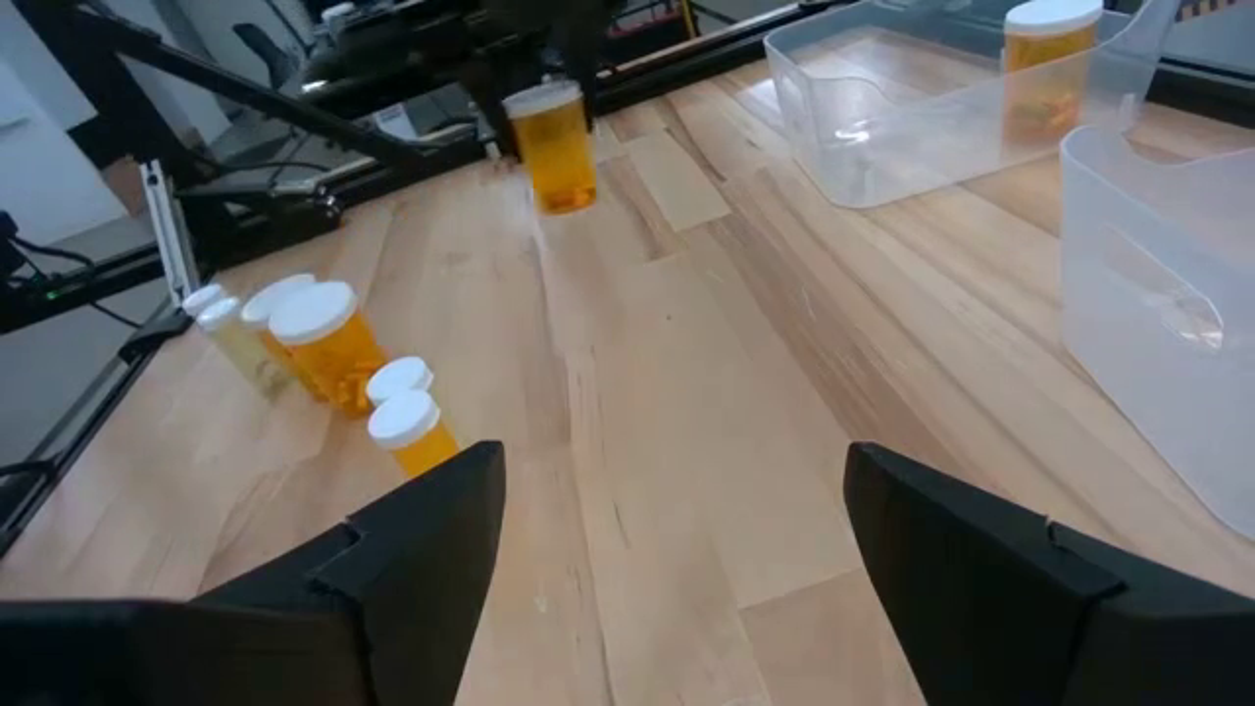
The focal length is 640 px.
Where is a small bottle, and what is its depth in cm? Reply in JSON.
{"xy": [406, 430], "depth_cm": 23.8}
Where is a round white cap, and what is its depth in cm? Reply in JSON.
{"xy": [316, 310], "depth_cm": 32.7}
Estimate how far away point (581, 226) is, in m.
0.47
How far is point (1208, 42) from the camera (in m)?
0.37
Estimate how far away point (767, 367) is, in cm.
29.5
